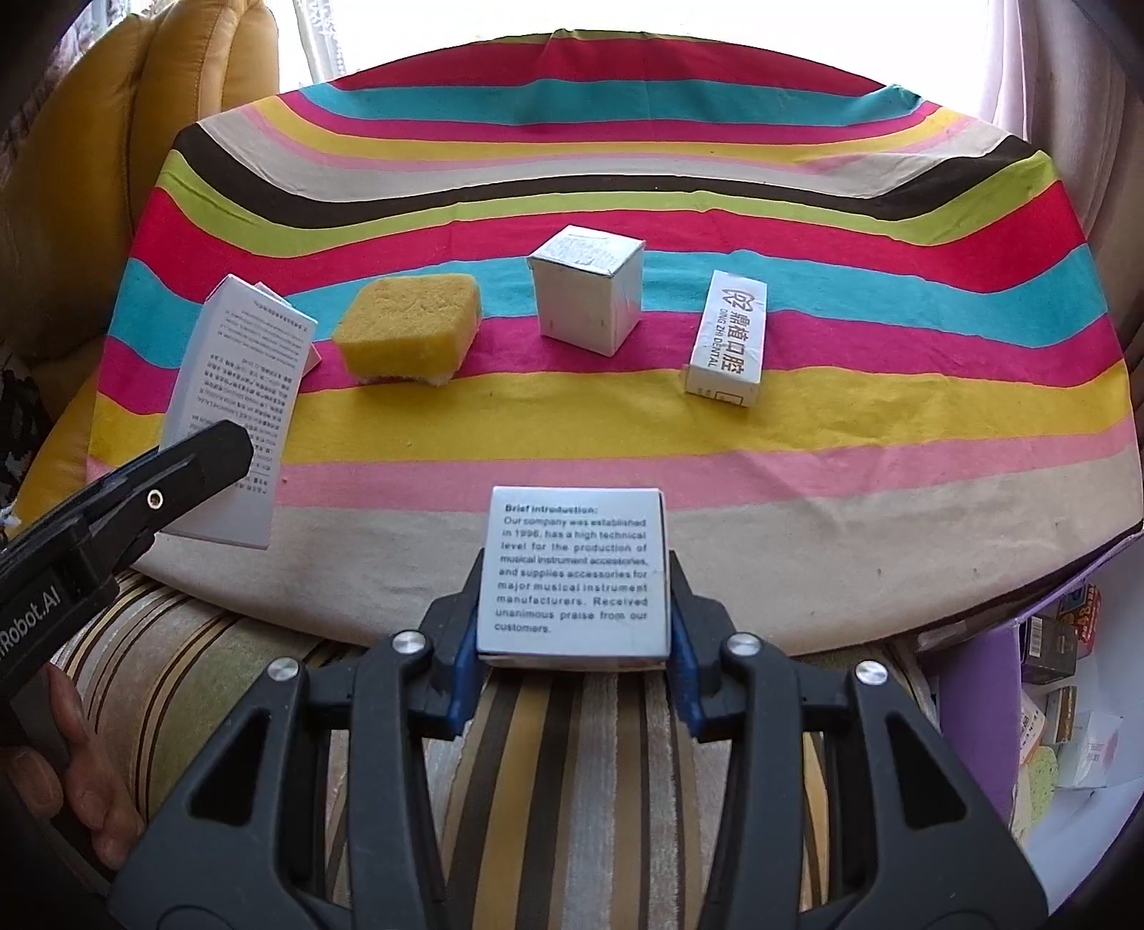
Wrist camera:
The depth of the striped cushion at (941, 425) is 164 mm.
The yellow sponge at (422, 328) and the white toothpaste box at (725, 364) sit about 126 mm from each other.
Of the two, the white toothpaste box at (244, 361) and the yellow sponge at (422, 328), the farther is the yellow sponge.
